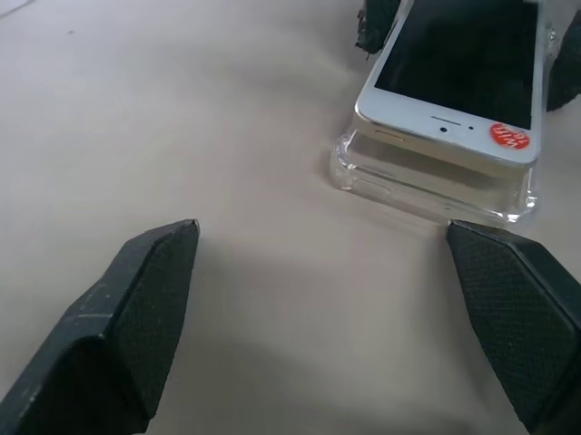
**Question:** Where in the image can you see the slim white smartphone?
**Answer:** <458, 76>

**Question:** Depth estimate for the point at <160, 283>, please. Measure in centimeters. Answer in a sentence.
**Answer:** The depth is 7.2 centimeters.

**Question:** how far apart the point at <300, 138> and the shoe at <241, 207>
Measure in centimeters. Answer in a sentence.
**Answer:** I don't see a shoe.

